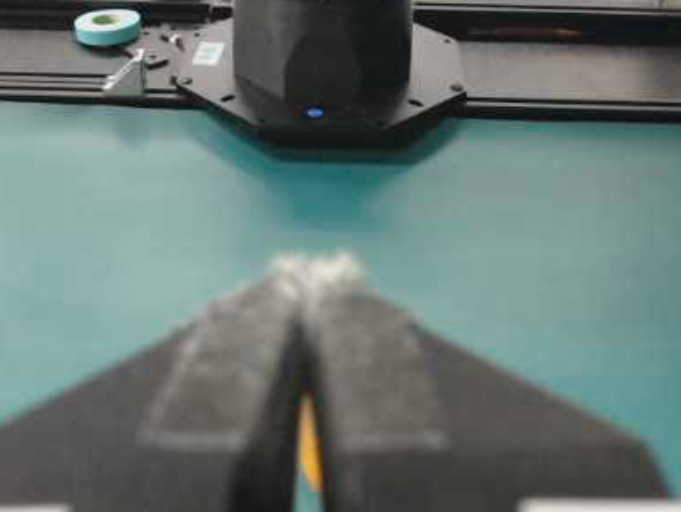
Between the spot at pixel x=474, y=289 and the spot at pixel x=399, y=33, which is further from where the shot was taken? Answer: the spot at pixel x=399, y=33
How much distance separates the camera from the spot at pixel x=611, y=137? Answer: 80.4 centimeters
Of the two, the spot at pixel x=231, y=148 and the spot at pixel x=128, y=269, which is closest to the camera? Answer: the spot at pixel x=128, y=269
Is the spot at pixel x=26, y=251 more in the foreground than the spot at pixel x=422, y=33? (yes/no) Answer: yes
